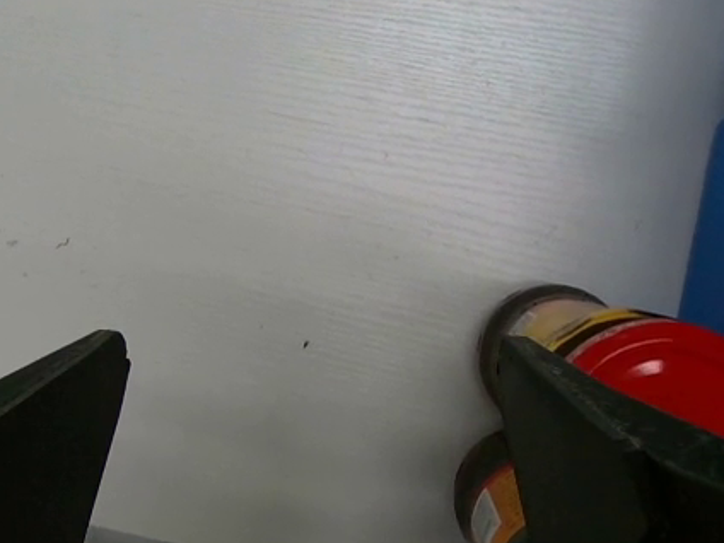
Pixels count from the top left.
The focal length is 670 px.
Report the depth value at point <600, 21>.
313 mm

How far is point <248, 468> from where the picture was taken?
333 mm

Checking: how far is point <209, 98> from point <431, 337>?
157 mm

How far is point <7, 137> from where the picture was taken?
323 mm

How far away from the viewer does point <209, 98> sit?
319 mm

